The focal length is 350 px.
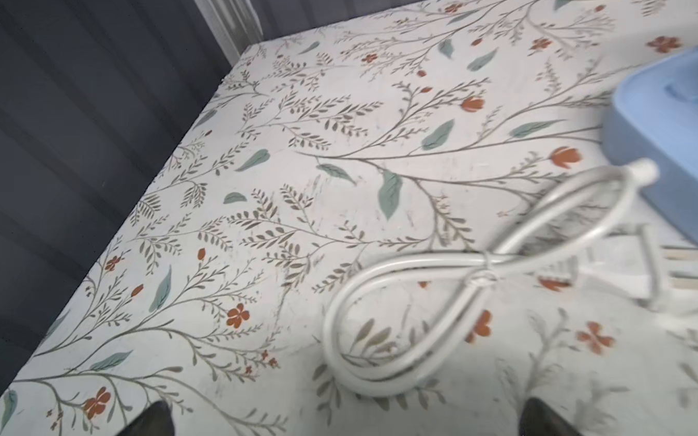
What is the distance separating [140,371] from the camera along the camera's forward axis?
0.200 meters

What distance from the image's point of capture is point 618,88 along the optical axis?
17.1 centimetres

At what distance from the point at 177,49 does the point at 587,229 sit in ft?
1.446

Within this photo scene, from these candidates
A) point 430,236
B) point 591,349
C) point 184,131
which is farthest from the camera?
point 184,131

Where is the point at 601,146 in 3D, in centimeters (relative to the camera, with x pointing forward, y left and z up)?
(19.0, -13.7, 3.6)

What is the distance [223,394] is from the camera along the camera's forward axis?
0.572 ft

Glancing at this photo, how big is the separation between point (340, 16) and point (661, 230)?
1.371ft

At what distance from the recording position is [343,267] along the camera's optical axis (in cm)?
19.7

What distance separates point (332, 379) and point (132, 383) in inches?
4.80

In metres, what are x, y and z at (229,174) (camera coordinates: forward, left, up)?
(0.292, 0.100, 0.034)

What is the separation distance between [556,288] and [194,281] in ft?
0.680

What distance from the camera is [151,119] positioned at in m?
0.373

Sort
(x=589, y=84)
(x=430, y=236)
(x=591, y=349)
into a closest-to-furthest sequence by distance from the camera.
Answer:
(x=591, y=349)
(x=430, y=236)
(x=589, y=84)

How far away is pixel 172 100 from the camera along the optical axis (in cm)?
39.8

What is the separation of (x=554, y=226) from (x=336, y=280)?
113 millimetres

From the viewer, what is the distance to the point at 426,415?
14.1 cm

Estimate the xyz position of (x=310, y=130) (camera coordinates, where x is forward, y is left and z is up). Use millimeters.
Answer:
(291, 32, 68)

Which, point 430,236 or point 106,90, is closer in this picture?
point 430,236

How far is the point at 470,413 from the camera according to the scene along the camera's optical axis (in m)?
0.136

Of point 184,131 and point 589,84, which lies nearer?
point 589,84

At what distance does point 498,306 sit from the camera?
0.158m

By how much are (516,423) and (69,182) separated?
0.360 m

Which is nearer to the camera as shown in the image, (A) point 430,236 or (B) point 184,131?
(A) point 430,236
